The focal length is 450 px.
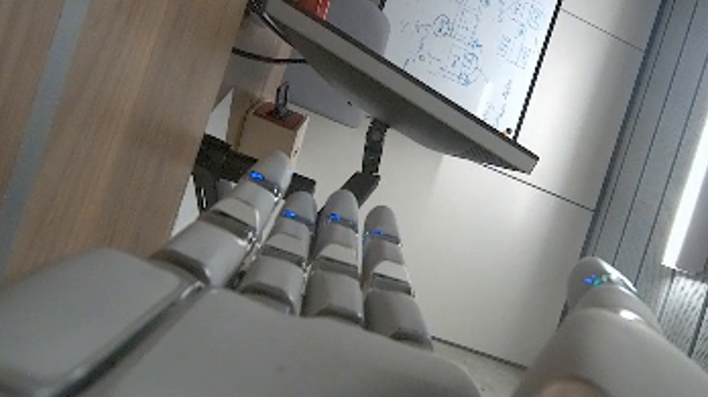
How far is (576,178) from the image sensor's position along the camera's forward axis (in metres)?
2.240

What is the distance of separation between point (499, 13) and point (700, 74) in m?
0.922

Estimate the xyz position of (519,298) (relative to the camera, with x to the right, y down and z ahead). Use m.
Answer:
(0.894, 0.496, 2.289)

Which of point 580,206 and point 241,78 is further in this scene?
point 580,206

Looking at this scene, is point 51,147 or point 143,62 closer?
point 51,147

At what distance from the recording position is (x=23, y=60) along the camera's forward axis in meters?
0.231

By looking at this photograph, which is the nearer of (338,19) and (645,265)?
(338,19)

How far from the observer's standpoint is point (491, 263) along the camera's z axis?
228.0 centimetres

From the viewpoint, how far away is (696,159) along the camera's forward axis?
1512 millimetres

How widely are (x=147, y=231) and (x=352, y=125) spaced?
1285 millimetres

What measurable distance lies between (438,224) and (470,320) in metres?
0.507

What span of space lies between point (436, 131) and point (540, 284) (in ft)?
6.542

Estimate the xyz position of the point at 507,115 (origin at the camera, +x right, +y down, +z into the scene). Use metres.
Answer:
(0.714, -0.355, 1.993)

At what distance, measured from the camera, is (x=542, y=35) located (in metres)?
1.964

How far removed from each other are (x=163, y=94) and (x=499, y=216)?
209.8 centimetres

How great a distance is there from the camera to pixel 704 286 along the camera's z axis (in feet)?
4.776

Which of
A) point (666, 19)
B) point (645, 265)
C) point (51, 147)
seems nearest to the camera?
point (51, 147)

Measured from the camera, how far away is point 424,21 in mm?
1967

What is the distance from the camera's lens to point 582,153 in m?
2.229

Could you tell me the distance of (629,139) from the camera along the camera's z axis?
2.132 meters

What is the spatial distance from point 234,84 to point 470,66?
1.412 m

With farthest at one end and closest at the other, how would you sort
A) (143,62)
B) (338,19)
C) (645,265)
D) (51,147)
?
(645,265), (338,19), (143,62), (51,147)

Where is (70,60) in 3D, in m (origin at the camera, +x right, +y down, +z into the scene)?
(-0.143, -0.066, 0.263)
